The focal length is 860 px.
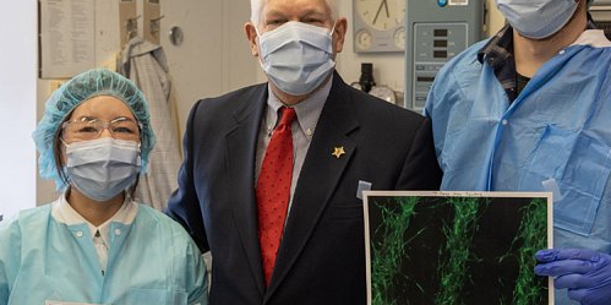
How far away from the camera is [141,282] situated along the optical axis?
1.75 meters

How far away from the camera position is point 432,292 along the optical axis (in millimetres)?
1484

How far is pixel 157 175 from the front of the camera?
12.6 feet

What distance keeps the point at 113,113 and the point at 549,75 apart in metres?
0.88

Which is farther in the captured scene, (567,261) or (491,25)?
(491,25)

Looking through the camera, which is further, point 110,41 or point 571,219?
point 110,41

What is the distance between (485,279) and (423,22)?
1595 millimetres

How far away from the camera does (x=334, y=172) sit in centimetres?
171

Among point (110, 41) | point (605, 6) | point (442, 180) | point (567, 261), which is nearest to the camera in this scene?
point (567, 261)

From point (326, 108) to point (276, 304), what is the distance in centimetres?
41

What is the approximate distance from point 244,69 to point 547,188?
3020 mm

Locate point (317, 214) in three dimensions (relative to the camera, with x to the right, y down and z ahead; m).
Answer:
(0.02, 0.12, 1.68)

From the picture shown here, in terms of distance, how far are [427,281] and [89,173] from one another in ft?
2.36

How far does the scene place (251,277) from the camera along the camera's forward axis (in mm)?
1702

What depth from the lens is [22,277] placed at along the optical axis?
174cm

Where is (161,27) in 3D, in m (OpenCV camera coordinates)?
(-0.65, -0.57, 3.93)

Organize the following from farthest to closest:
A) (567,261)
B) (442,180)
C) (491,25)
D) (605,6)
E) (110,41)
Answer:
(110,41)
(491,25)
(605,6)
(442,180)
(567,261)

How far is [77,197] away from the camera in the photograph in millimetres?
1849

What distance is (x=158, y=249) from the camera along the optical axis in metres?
1.80

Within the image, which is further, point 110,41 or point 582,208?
point 110,41

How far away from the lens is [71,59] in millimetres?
3539

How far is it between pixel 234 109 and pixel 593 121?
2.48ft

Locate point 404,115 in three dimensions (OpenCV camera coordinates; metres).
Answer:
(0.20, -0.08, 1.78)
